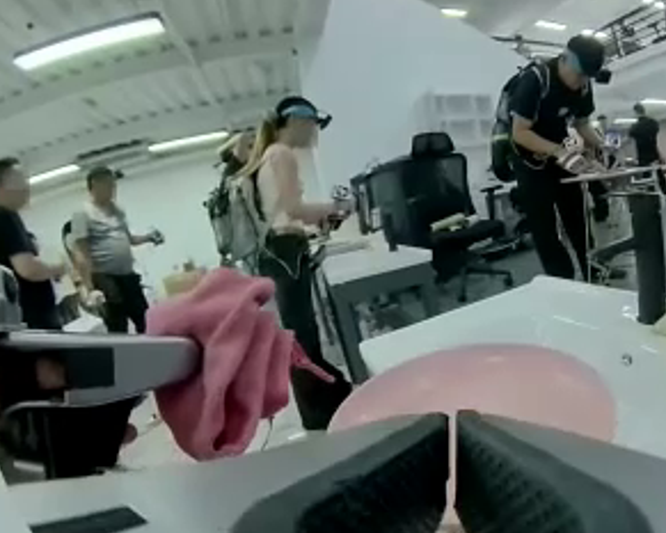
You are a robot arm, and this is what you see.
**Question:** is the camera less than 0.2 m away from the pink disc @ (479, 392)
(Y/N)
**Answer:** N.

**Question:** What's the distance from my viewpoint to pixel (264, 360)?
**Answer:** About 0.21 m.

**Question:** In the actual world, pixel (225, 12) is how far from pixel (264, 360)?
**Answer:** About 3.49 m.

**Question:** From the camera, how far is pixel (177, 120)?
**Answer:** About 4.58 m.

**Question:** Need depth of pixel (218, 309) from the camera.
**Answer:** About 0.22 m.

